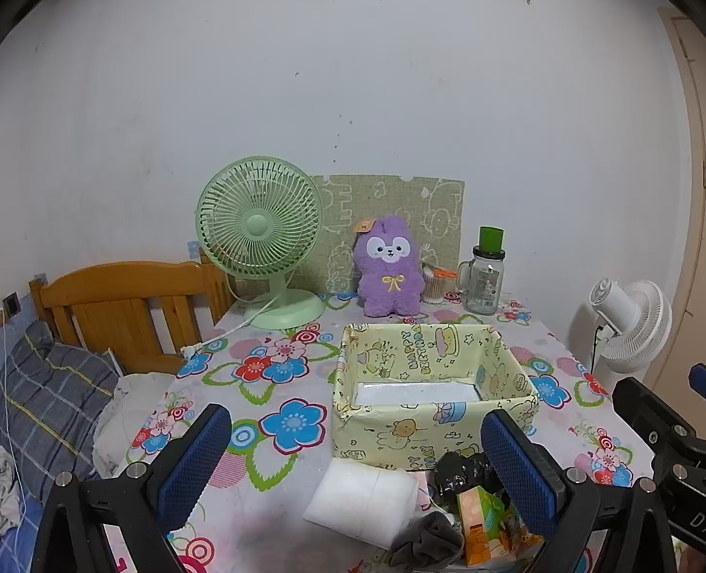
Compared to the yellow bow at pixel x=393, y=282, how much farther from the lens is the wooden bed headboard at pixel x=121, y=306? 109 millimetres
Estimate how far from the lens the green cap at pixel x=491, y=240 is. 570 millimetres
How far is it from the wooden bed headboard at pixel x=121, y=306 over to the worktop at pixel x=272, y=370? 630 millimetres
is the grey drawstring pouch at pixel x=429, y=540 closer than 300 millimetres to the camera yes
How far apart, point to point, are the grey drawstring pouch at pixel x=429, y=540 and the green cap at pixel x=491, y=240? 553 millimetres
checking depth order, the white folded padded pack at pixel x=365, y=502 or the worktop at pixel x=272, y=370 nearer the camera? the white folded padded pack
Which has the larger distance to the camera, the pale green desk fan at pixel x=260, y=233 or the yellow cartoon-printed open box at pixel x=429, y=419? the pale green desk fan
